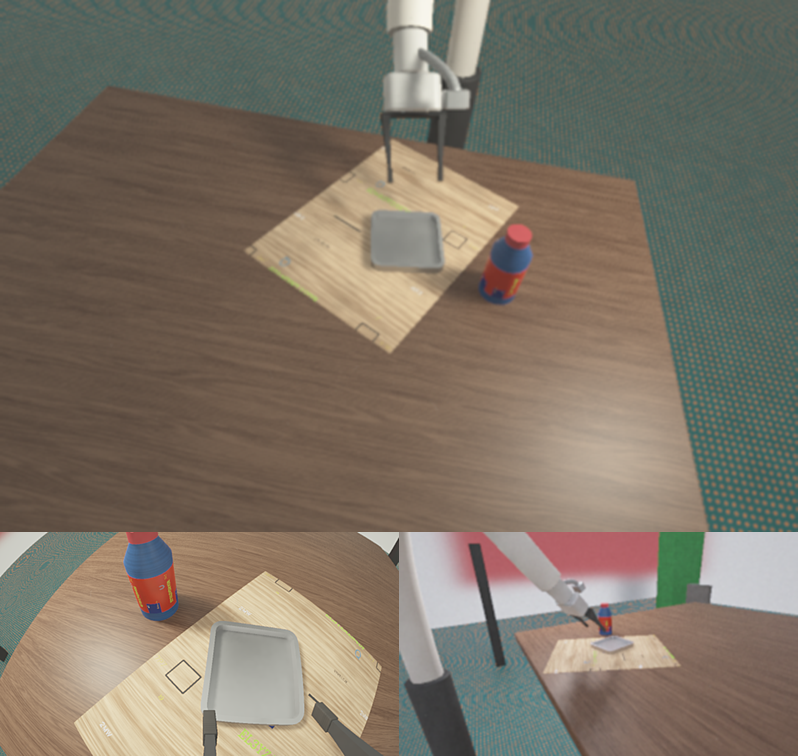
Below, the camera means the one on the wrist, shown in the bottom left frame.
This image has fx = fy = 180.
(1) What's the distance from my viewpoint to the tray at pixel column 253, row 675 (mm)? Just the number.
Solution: 184
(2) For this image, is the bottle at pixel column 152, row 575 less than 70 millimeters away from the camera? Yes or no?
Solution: no
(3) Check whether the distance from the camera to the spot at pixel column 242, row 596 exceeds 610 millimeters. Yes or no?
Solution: no
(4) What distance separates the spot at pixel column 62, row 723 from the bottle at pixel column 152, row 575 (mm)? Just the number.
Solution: 196
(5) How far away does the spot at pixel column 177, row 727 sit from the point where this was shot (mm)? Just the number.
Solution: 161
